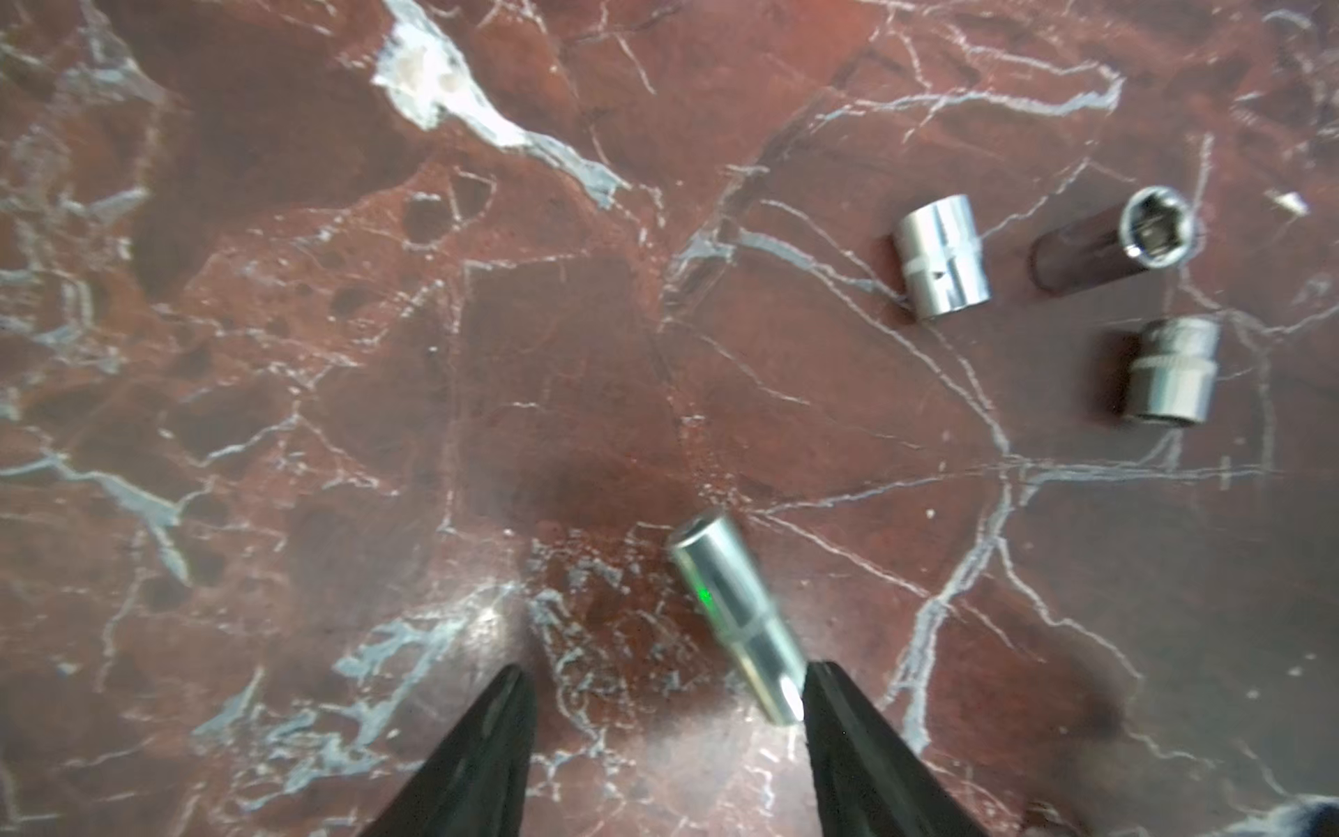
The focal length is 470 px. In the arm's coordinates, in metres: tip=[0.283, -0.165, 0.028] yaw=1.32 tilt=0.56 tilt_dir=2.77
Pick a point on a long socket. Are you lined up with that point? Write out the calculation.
Long socket: pixel (735, 616)
Going straight down, the gripper lands at: (664, 661)
Error right in the picture ≈ 0.016 m
Error up in the picture ≈ 0.011 m
Picture right, in the arm's axes = (cos(yaw), sin(yaw)) = (cos(1.32), sin(1.32)) = (0.248, 0.969)
Picture up, in the arm's axes = (-sin(yaw), cos(yaw)) = (-0.969, 0.248)
Move = error right × picture right + error up × picture up = 0.016 × (0.248, 0.969) + 0.011 × (-0.969, 0.248) = (-0.007, 0.018) m
Goal = tip + move = (0.283, -0.165) + (-0.007, 0.018) = (0.276, -0.147) m
Length of the move = √((-0.007)² + 0.018²) = 0.019 m
Lined up (within 0.02 m)? 0.019 < 0.02, so yes
